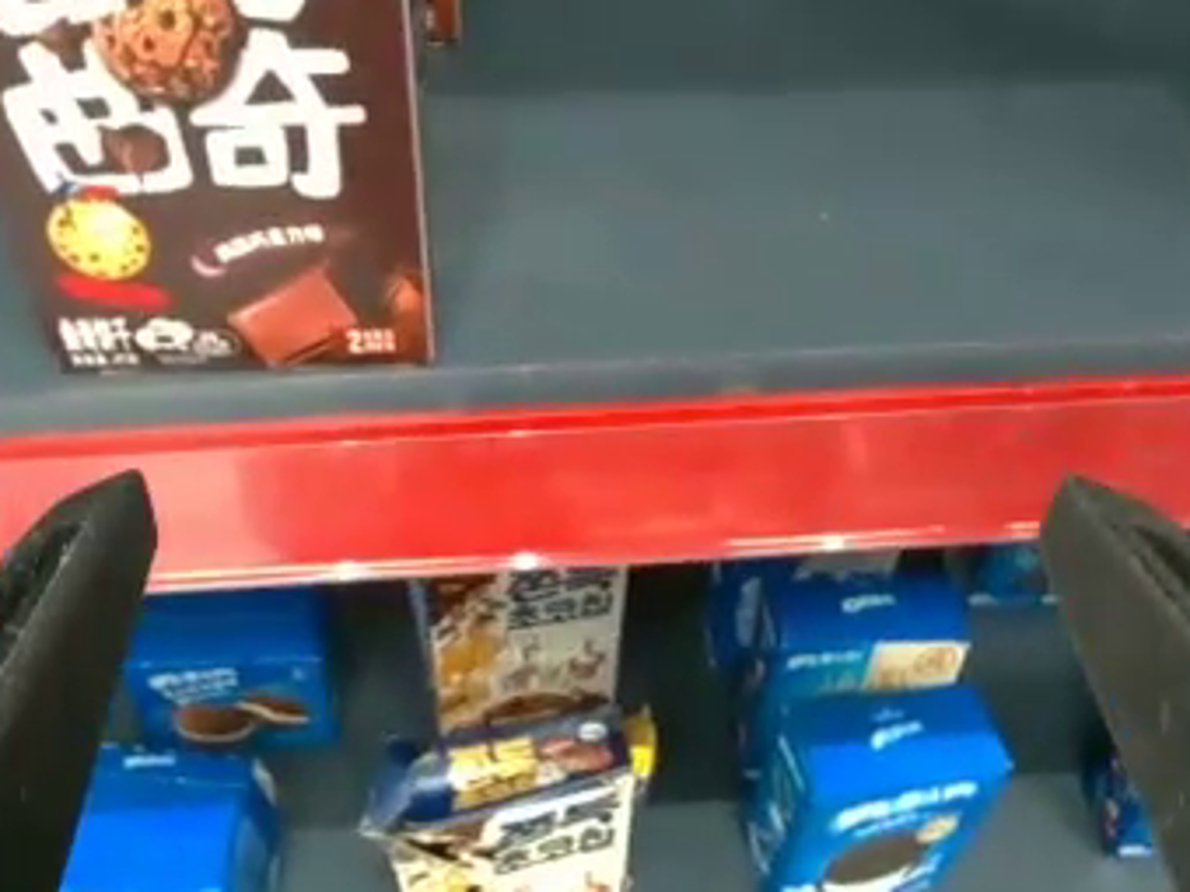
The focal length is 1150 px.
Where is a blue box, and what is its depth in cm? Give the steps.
Pixel: (883, 774)
Opposite edges: (752, 811), (1005, 777)
Size in the image = √((1005 − 752)² + (811 − 777)²) = 255 px
Physical size ≈ 11.9 cm
Distance = focal length × physical size / size in the image = 1150 × 11.9 / 255 = 53.7 cm
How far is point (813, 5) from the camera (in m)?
0.387
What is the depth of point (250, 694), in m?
0.632
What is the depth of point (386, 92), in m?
0.213
